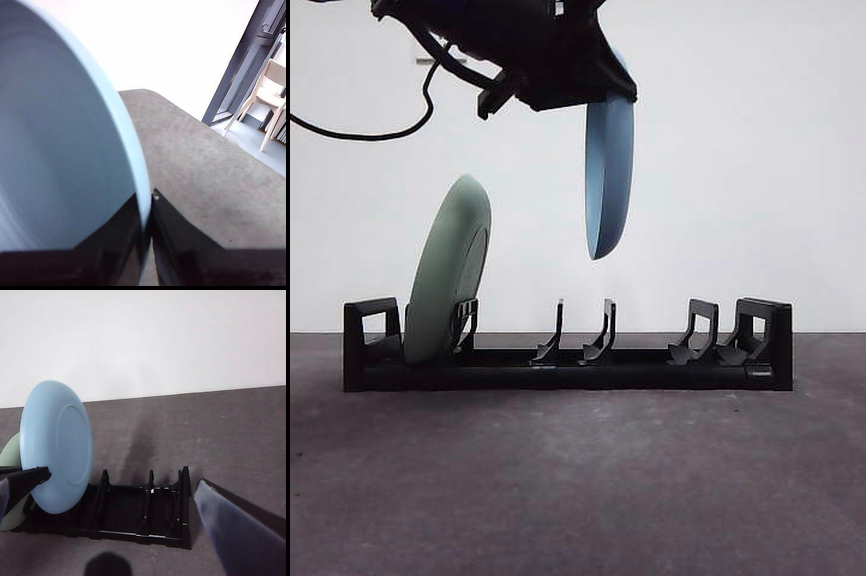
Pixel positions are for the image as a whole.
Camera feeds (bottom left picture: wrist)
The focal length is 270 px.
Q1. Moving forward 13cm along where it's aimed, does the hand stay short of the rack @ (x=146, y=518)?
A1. Yes

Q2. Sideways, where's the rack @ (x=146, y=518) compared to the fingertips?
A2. Right 7.6cm

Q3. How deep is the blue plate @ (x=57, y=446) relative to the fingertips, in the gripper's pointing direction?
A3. ~23.9cm

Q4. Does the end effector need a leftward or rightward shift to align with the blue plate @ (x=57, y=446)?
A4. Left

